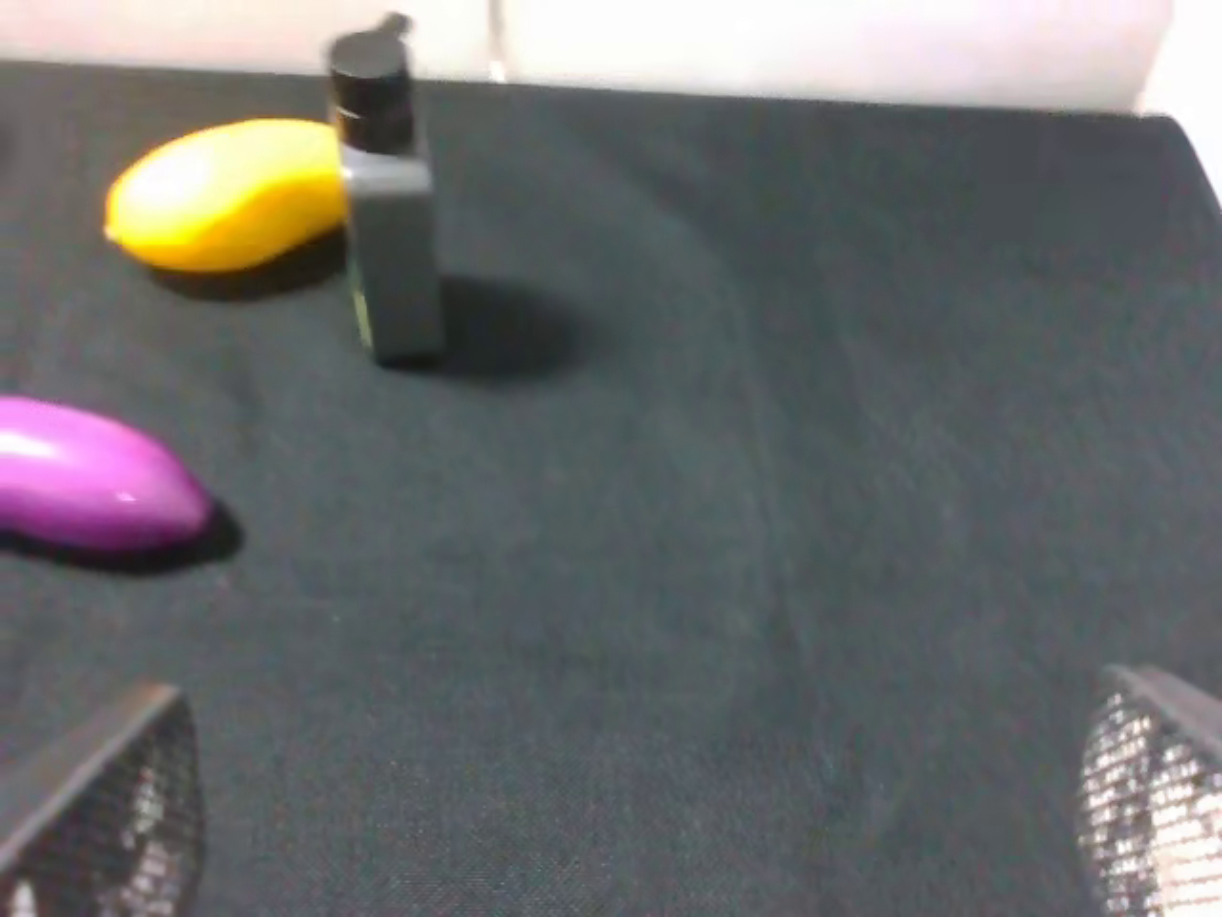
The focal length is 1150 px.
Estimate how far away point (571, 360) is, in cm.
52.4
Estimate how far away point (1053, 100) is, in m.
0.720
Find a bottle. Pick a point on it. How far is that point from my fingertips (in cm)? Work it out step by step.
Where the fingertips would meet: at (651, 761), depth ≈ 12.0 cm
Bottle: at (384, 148), depth ≈ 44.8 cm
Forward = object depth - fingertip depth = 44.8 - 12.0 = 32.8 cm
Right of the fingertips ≈ -9.1 cm
Down from the fingertips ≈ -15.4 cm
Distance = √(forward² + right² + down²) = √(32.8² + (-9.1)² + (-15.4)²) = 37.4 cm
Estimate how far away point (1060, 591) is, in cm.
45.9
